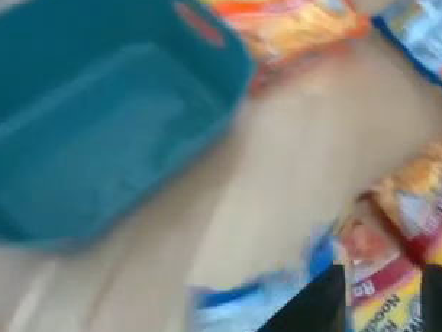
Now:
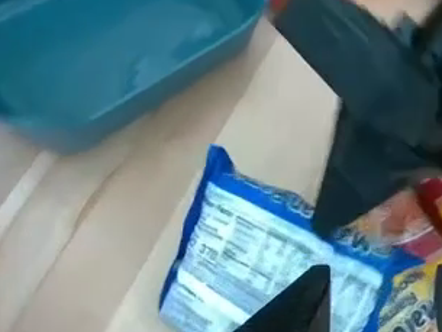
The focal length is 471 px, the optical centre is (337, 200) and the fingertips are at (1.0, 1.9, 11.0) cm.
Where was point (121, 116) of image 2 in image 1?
[117, 216]
